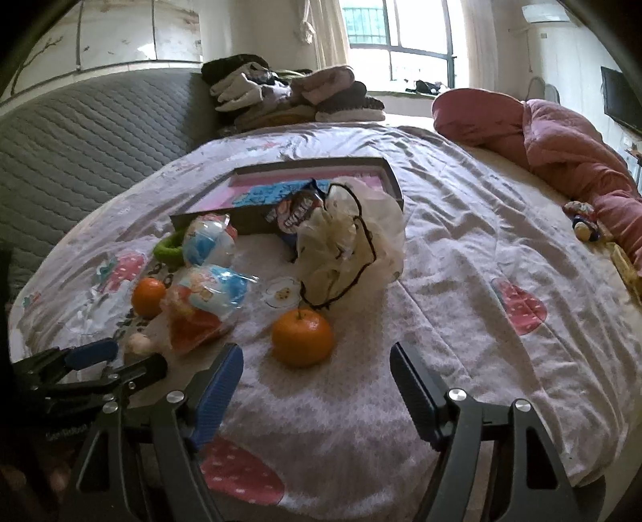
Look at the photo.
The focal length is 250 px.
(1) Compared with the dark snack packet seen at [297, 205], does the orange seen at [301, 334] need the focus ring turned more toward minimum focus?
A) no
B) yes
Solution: B
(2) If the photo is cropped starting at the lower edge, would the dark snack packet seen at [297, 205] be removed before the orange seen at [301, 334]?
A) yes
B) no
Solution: B
